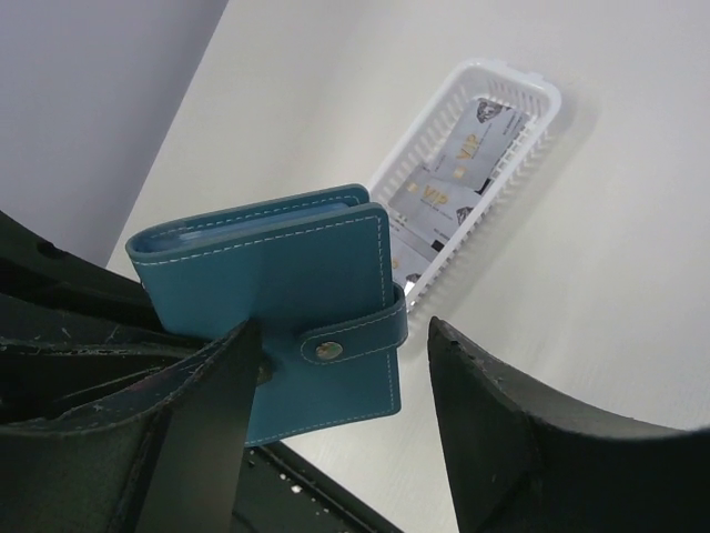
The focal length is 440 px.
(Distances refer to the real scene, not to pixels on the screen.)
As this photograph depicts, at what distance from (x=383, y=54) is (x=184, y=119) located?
32.2cm

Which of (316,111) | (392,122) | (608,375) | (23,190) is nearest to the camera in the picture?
(608,375)

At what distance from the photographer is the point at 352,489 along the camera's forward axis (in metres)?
0.381

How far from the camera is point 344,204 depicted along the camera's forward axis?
0.136m

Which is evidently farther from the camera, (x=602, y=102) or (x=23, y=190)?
(x=23, y=190)

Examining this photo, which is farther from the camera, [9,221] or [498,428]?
[9,221]

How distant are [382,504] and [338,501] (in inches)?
1.66

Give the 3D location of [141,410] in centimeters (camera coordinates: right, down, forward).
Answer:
(-3.6, 2.4, 7.4)

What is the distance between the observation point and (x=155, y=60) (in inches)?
26.63

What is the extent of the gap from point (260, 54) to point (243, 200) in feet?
0.712

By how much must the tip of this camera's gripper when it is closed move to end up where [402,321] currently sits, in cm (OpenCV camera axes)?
(2.0, -0.2, 0.5)

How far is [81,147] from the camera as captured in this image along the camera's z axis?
0.635 meters

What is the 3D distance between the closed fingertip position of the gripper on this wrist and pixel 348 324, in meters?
0.002

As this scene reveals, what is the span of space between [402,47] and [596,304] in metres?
0.337

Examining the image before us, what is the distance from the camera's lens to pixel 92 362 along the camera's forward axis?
13.0 cm

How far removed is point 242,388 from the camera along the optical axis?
121 millimetres

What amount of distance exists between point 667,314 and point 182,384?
33.4cm

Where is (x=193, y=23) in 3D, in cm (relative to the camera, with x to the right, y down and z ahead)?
(-26.3, -40.2, 70.2)

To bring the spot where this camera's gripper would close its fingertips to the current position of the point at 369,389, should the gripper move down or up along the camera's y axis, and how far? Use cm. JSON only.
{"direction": "down", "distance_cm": 2.8}

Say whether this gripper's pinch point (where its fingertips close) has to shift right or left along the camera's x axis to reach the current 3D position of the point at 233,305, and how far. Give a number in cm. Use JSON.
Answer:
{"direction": "left", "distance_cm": 3.5}

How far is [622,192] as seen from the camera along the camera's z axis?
0.336m

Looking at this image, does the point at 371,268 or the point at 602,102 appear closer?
the point at 371,268

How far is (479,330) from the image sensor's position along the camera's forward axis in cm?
36.2

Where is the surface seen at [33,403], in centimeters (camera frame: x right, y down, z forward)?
(-10.2, 4.2, 13.6)

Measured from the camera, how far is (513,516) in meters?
0.073

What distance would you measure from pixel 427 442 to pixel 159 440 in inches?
12.89

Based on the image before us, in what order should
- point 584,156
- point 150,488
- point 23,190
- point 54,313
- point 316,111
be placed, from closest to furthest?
point 150,488, point 54,313, point 584,156, point 316,111, point 23,190
